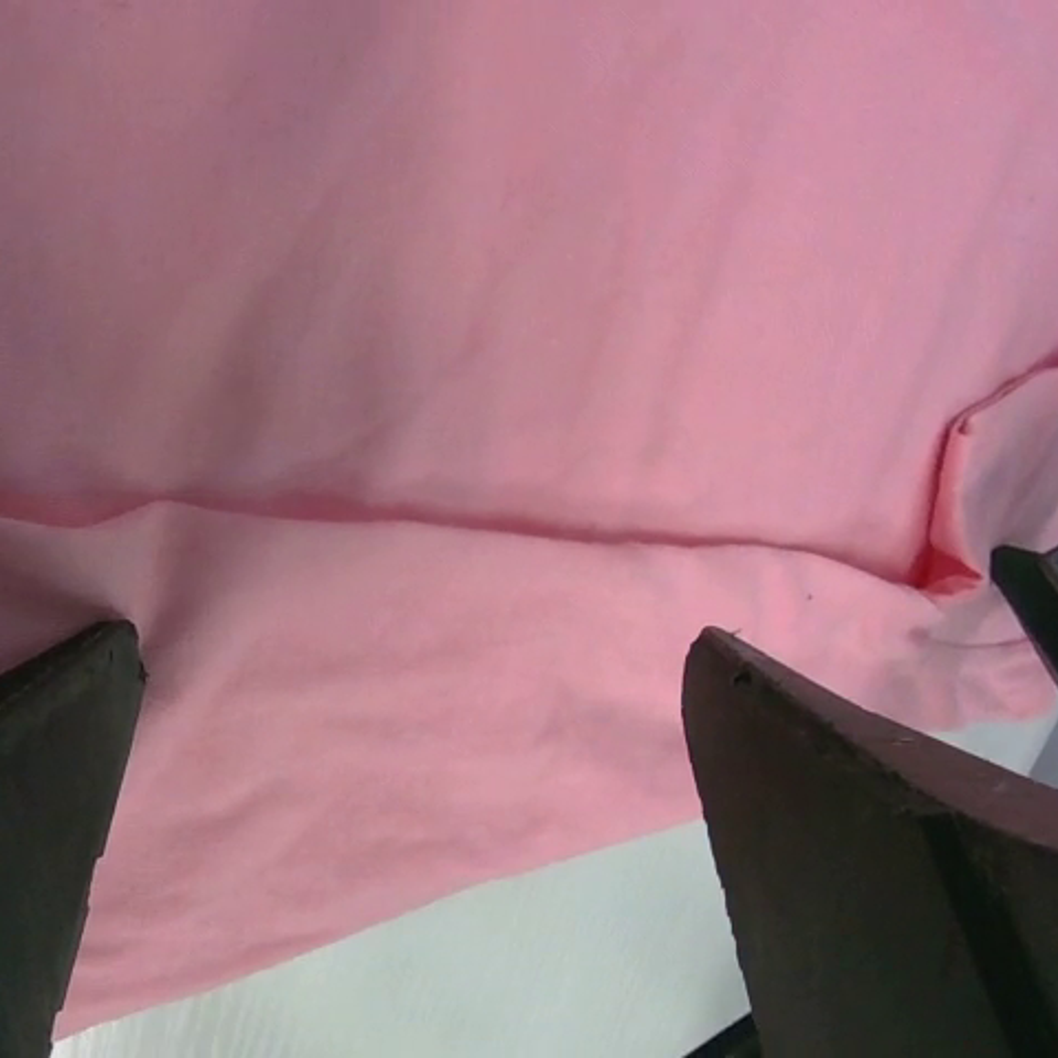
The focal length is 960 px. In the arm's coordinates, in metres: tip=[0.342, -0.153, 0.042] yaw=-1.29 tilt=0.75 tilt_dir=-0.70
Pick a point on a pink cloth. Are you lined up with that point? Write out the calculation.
Pink cloth: pixel (437, 342)
Going straight down, the gripper lands at: (306, 585)
Error right in the image ≈ 0.029 m
Error up in the image ≈ 0.039 m
Image right, in the arm's axes = (cos(yaw), sin(yaw)) = (cos(-1.29), sin(-1.29)) = (0.277, -0.961)
Image up, in the arm's axes = (-sin(yaw), cos(yaw)) = (0.961, 0.277)
Move = error right × image right + error up × image up = 0.029 × (0.277, -0.961) + 0.039 × (0.961, 0.277) = (0.046, -0.017) m
Target = tip + move = (0.342, -0.153) + (0.046, -0.017) = (0.388, -0.170) m
Length of the move = √(0.046² + (-0.017)²) = 0.049 m
Lined up (within 0.02 m)? 0.049 ≥ 0.02, so no
